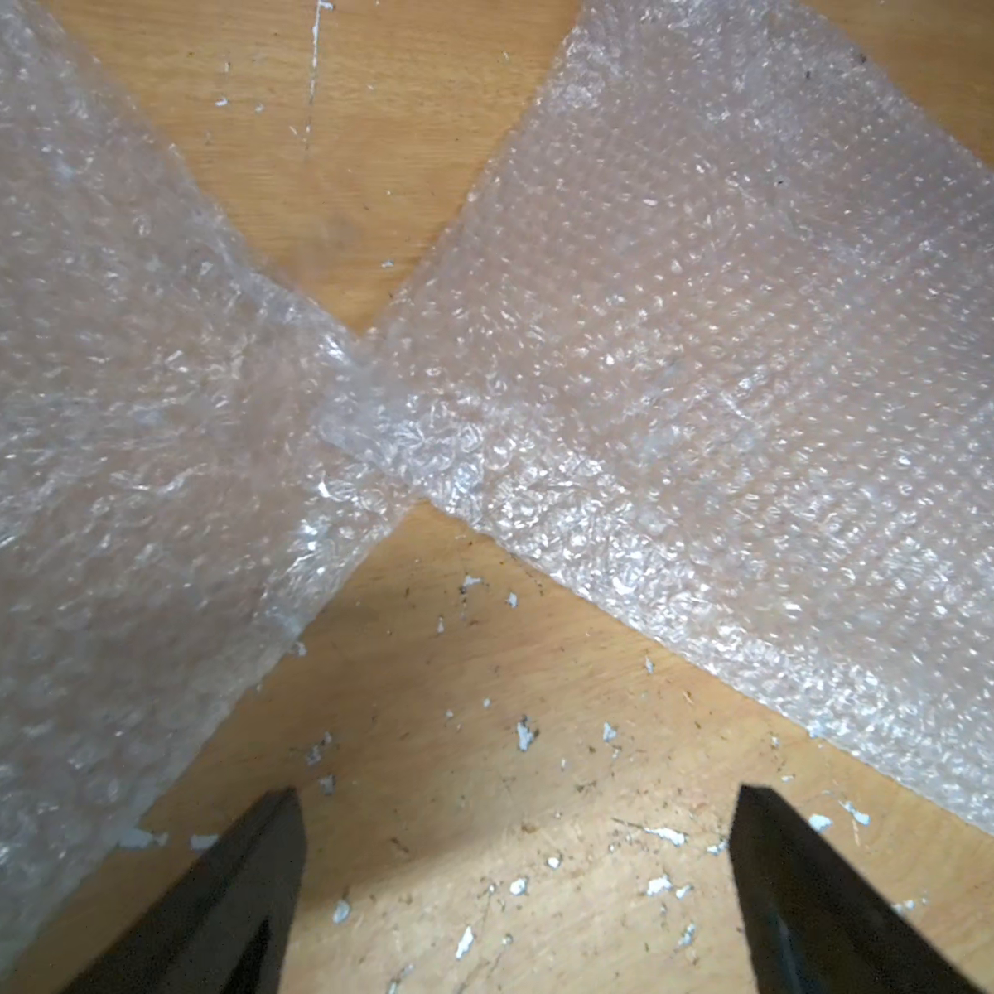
How far in front of the end effector tip, along its axis, is the bubble wrap @ (755,367)?
Answer: 16.1 cm
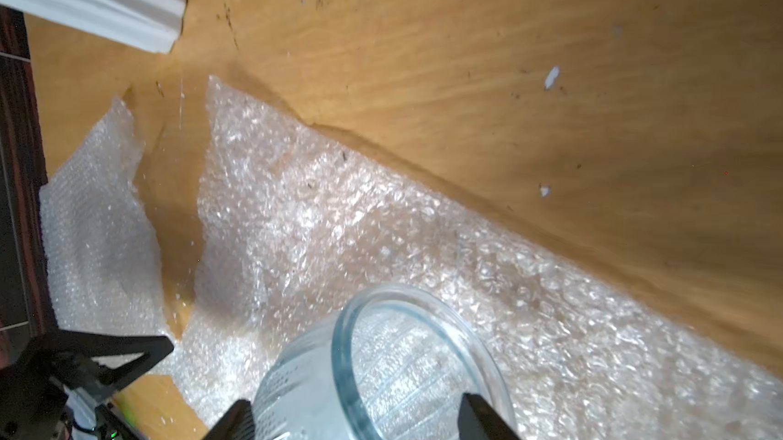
How far in front of the end effector tip, along its axis, is the bubble wrap @ (652,418)?
Answer: 2.1 cm
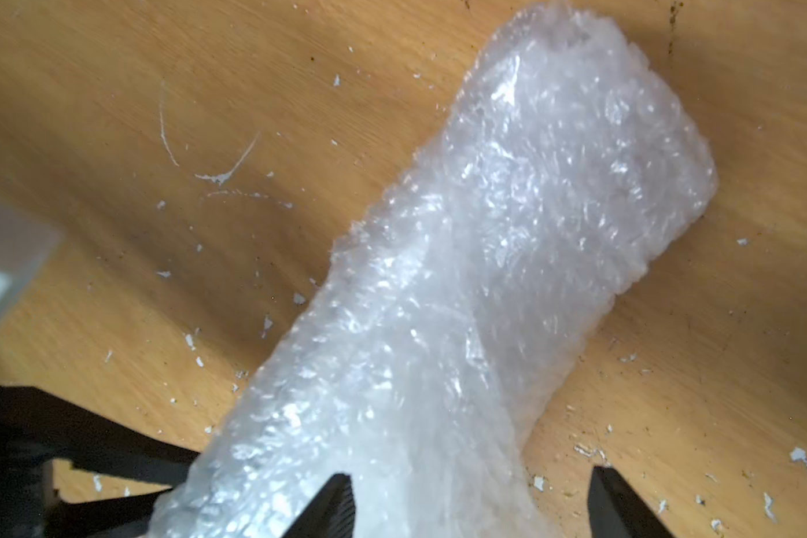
How far in front of the end effector tip, along its axis, is the bubble wrap @ (563,177)?
Answer: 8.4 cm
